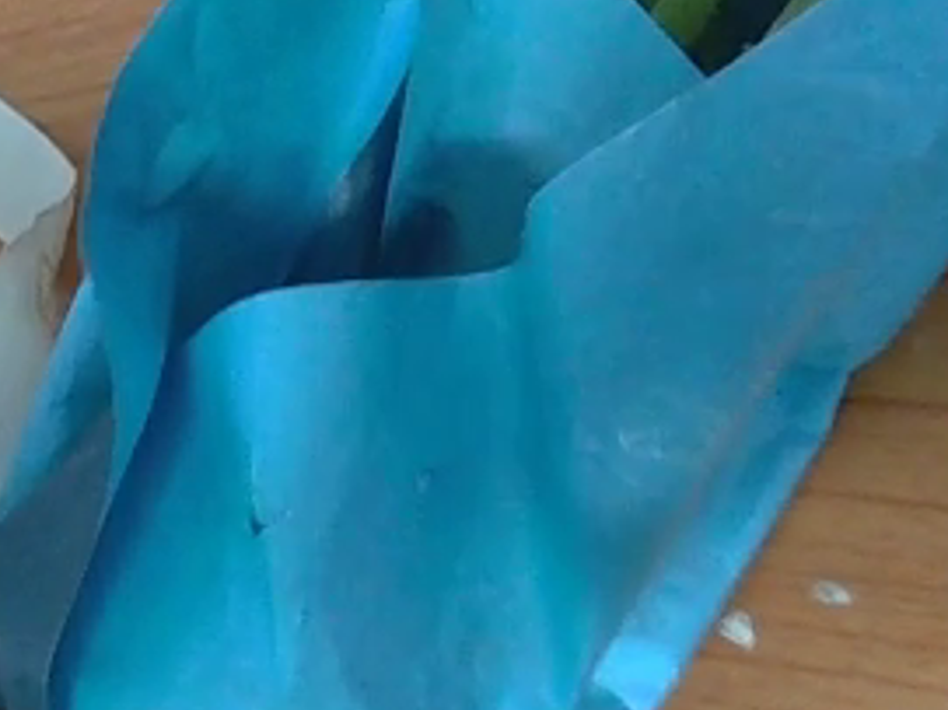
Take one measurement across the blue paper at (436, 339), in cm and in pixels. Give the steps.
Real size ≈ 9.1 cm
Edge pixels: (103, 122), (754, 546)
Size in the image = √((754 − 103)² + (546 − 122)²) = 777 px
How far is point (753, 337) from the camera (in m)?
0.120
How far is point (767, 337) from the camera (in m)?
0.121
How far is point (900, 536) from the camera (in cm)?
17.1
